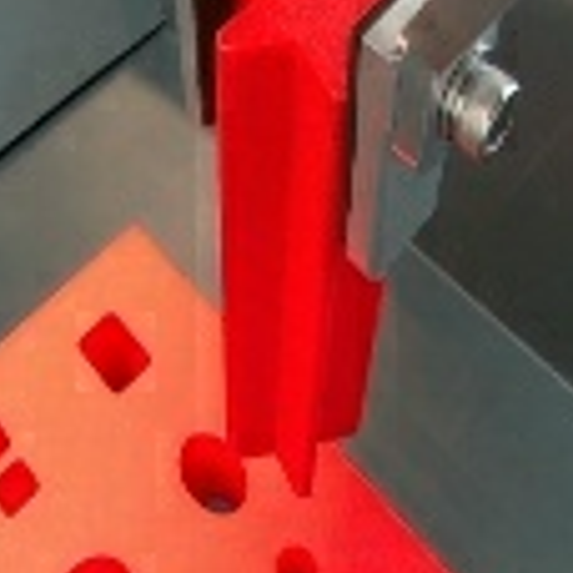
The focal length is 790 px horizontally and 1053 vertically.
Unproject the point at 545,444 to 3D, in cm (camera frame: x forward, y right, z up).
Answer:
(42.7, 14.0, -6.5)

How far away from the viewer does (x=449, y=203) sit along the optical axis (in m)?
0.451

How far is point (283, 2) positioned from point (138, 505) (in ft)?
0.845

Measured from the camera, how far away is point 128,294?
0.414 metres

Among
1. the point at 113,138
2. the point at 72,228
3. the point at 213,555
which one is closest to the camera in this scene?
the point at 213,555

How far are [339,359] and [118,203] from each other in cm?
37.5

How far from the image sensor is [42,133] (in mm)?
546

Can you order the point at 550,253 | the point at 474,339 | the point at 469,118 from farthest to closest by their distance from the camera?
the point at 474,339, the point at 550,253, the point at 469,118

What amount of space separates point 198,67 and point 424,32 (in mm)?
48

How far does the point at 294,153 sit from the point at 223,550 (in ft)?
0.767

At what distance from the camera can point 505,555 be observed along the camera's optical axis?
1.305 feet

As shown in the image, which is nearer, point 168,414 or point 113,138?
point 168,414

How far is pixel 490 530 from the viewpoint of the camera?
1.327ft

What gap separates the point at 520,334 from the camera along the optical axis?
45.7cm

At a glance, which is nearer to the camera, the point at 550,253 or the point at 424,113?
the point at 424,113

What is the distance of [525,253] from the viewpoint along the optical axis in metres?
0.426

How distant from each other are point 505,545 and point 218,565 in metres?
0.152

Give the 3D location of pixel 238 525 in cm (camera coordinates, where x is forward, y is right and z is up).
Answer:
(35.2, -2.2, -8.1)

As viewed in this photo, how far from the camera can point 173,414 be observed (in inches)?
14.94

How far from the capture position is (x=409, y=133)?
118 millimetres

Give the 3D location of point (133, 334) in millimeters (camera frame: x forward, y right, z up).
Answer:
(402, -79, -19)

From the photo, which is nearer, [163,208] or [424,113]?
[424,113]

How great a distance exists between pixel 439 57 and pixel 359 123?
17 millimetres
